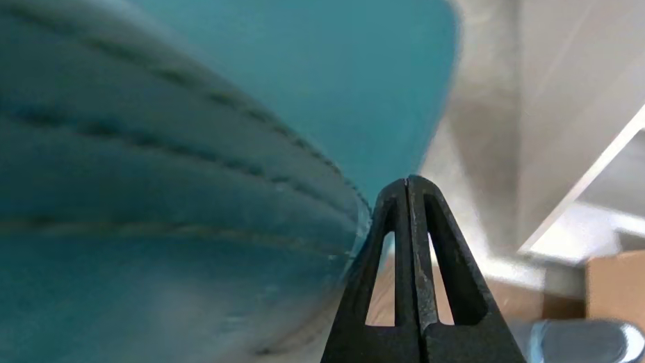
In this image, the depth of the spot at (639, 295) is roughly 68.8 cm.
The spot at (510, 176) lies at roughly 106.3 cm from the camera.
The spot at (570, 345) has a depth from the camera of 65.6 cm.
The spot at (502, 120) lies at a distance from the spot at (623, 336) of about 66.7 cm.
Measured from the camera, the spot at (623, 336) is 62.4 cm away.
